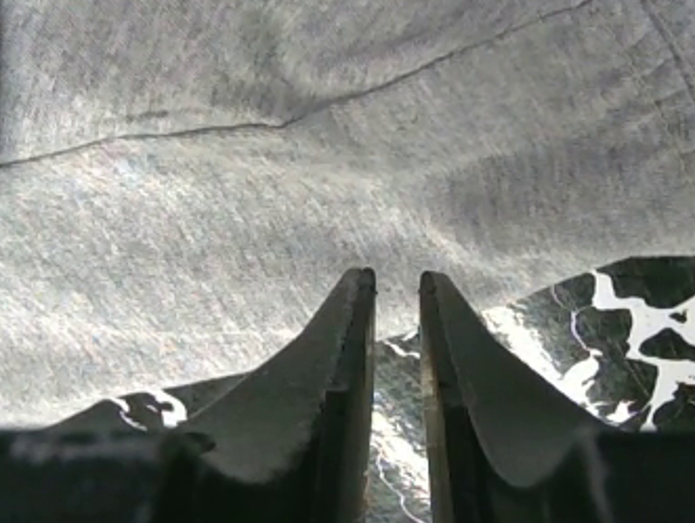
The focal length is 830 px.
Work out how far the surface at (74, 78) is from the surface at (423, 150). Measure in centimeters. 6.4
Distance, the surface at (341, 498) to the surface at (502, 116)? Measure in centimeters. 7.8
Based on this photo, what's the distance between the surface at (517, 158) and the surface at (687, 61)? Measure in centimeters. 3.4
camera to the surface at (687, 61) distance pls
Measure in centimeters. 12.5
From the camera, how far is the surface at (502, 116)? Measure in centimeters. 14.1
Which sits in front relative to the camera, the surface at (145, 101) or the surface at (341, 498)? surface at (341, 498)
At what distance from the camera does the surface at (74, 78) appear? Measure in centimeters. 14.7
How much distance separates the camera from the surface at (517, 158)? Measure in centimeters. 14.6
